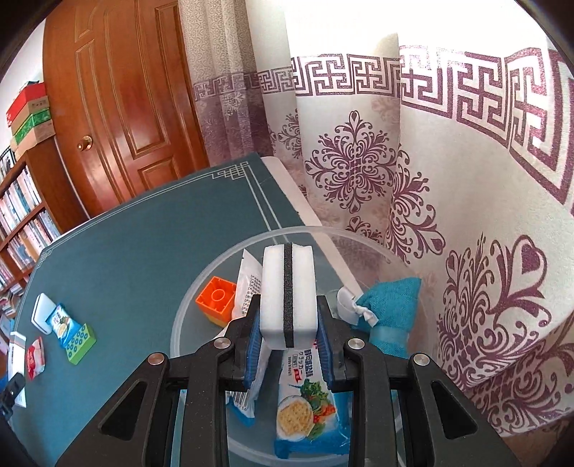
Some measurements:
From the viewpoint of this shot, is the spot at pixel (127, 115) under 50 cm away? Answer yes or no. No.
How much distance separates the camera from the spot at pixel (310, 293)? 10.5 cm.
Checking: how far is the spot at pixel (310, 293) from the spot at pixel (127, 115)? 104.4 cm.
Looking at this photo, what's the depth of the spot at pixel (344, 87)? 18.6 cm.
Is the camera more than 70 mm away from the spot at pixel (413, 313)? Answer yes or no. Yes.
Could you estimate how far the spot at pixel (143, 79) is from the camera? 56.6 cm.
